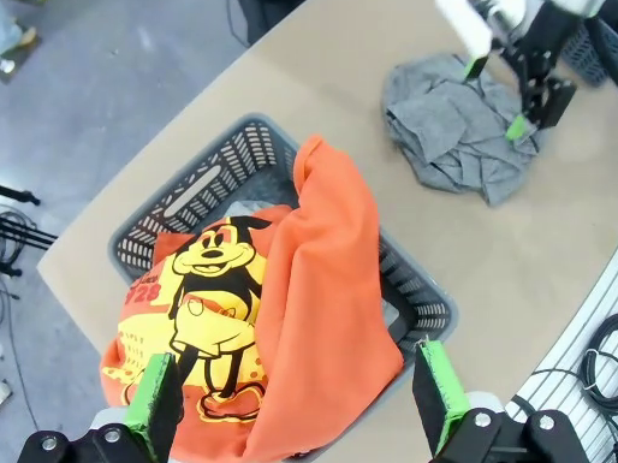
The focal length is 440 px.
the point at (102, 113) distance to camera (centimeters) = 156.9
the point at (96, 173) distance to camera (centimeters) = 152.0
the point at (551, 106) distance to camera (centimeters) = 37.5
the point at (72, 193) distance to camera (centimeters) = 151.0
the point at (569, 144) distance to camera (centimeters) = 55.6
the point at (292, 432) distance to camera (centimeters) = 32.7
